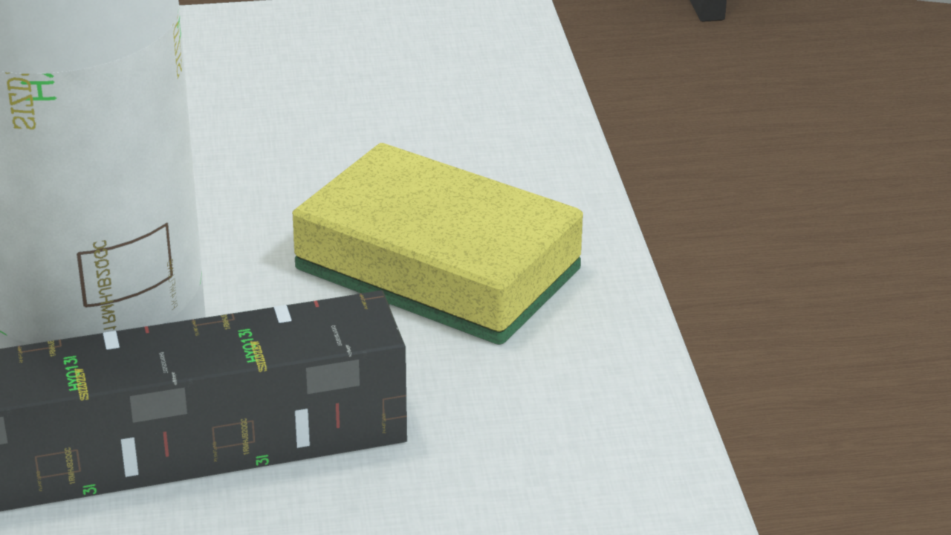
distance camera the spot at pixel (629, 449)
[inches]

29.4

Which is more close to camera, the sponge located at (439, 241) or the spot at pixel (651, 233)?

sponge located at (439, 241)

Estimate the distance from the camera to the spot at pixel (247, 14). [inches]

40.6

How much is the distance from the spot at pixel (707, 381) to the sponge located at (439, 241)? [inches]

55.8

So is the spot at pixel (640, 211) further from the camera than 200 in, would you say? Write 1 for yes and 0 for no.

0

